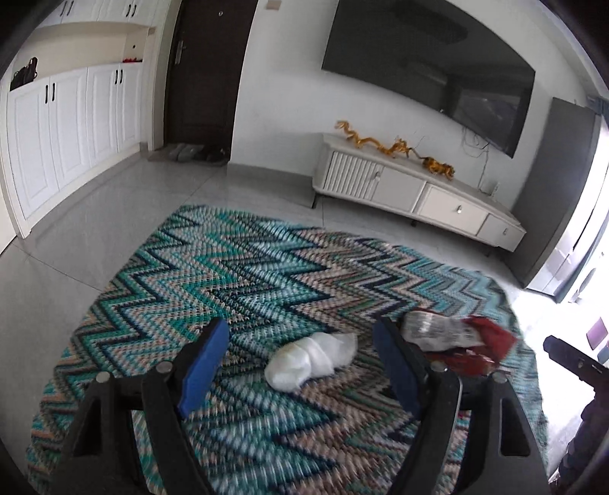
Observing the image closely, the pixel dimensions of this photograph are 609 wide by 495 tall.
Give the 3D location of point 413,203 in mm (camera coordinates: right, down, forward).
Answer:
(692, -326, 1301)

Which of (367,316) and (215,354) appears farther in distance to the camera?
(367,316)

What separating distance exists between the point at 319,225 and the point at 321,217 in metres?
0.084

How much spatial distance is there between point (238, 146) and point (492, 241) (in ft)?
6.708

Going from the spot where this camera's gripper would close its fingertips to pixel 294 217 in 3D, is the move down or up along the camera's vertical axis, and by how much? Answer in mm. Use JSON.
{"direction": "up", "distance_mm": 247}

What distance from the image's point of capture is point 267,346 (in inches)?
7.30

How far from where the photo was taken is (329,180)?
124.9cm

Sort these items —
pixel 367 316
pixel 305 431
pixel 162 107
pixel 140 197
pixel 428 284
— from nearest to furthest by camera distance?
pixel 305 431
pixel 367 316
pixel 428 284
pixel 140 197
pixel 162 107

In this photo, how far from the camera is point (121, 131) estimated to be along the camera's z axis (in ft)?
4.496

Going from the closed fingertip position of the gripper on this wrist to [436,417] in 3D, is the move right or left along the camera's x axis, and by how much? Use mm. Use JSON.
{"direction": "right", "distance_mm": 39}

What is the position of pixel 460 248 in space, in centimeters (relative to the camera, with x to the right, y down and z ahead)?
(119.6, -6.2, 146.8)

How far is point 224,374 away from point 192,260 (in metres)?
0.135

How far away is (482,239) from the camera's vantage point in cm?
139.6

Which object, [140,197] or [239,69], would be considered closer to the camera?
[140,197]

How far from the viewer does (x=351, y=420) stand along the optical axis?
14.6cm

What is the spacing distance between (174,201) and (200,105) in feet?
3.941

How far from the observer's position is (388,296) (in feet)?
0.845

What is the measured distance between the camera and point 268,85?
1.144m

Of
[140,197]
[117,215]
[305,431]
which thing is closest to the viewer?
[305,431]

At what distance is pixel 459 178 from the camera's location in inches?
55.07

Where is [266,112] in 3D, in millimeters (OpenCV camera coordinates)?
(-219, -904, 1262)

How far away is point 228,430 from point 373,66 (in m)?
1.559

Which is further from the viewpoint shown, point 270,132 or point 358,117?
point 270,132

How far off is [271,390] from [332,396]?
0.049m

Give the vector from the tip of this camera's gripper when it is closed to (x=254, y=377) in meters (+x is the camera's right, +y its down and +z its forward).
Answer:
(-0.036, 0.060, 0.032)

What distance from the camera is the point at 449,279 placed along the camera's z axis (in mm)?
308

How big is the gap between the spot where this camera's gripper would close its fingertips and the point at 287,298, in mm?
100
